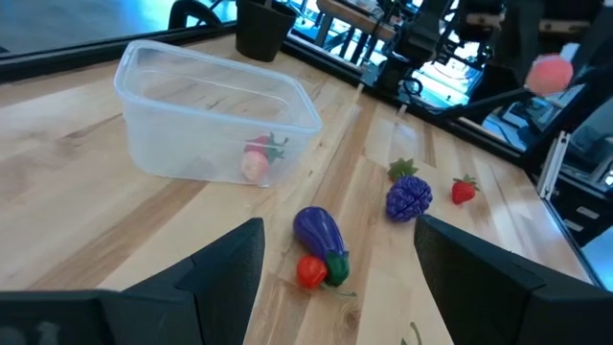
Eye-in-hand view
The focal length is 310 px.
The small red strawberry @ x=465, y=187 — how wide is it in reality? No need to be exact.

roughly 4 cm

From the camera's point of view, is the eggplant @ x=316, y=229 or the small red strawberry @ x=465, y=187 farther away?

the small red strawberry

